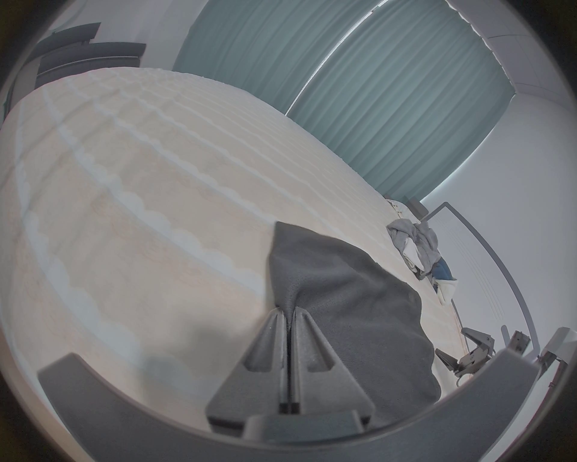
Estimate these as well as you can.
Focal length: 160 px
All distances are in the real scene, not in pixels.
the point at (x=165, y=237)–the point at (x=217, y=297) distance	57mm.
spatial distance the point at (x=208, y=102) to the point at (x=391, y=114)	1546mm.
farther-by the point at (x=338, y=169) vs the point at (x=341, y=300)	532mm.
